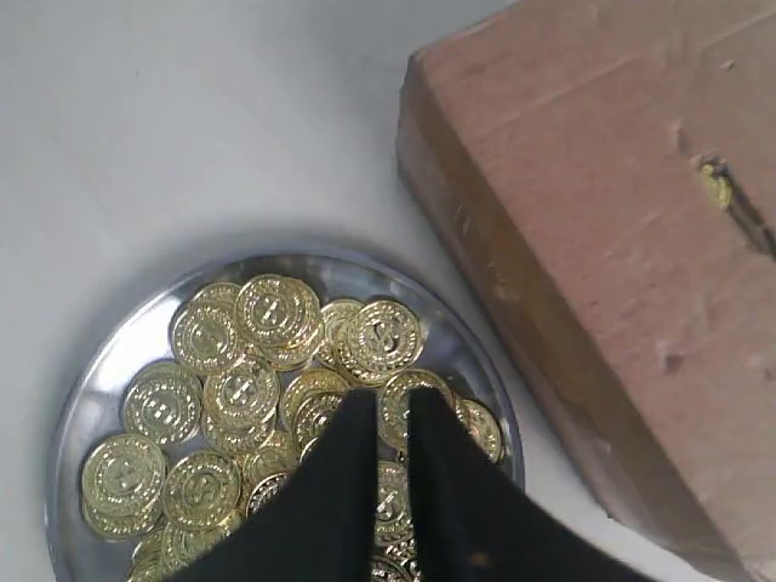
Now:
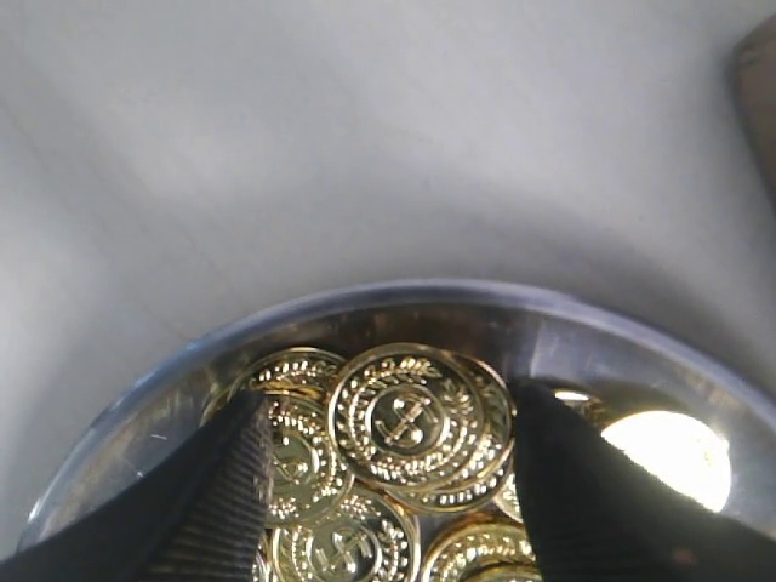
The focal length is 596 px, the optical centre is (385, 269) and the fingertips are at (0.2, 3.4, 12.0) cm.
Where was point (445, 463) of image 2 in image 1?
[288, 331]
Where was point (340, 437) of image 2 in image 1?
[239, 319]
